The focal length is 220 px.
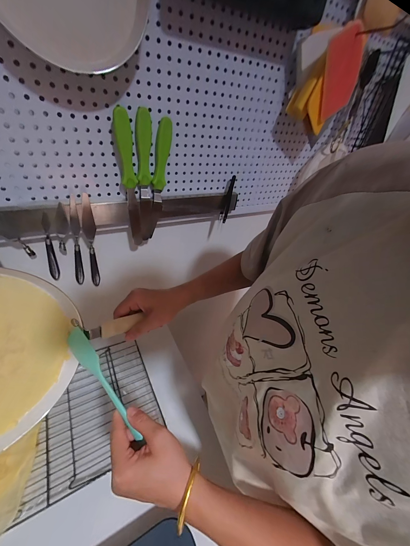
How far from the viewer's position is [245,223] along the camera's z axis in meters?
0.627

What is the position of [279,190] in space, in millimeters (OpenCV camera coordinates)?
(197, -217, 590)

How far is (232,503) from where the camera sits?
254mm

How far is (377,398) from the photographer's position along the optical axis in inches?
6.44

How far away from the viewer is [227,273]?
0.427 metres

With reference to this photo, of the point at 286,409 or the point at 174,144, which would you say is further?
the point at 174,144

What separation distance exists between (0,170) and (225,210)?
0.394m

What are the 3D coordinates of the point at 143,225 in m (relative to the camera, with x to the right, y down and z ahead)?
(-0.126, -0.097, 0.461)

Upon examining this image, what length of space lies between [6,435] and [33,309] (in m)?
0.153

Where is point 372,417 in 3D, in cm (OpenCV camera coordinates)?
(12.4, 10.7, 16.6)

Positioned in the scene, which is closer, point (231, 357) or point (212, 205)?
point (231, 357)

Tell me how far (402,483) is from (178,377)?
461 millimetres

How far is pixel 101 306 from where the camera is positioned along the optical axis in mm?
540

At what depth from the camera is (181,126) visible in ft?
1.306

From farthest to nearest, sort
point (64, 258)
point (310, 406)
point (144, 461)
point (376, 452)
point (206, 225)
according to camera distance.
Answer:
1. point (206, 225)
2. point (64, 258)
3. point (144, 461)
4. point (310, 406)
5. point (376, 452)

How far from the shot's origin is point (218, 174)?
0.482m

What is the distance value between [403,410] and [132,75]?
48.8cm

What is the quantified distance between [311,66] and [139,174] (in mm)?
360

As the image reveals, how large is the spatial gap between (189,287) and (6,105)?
34.3 centimetres

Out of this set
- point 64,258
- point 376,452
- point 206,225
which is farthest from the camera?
point 206,225

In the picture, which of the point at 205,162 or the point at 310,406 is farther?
the point at 205,162

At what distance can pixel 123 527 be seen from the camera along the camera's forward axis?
0.344 metres

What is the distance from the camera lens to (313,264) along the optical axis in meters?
0.216
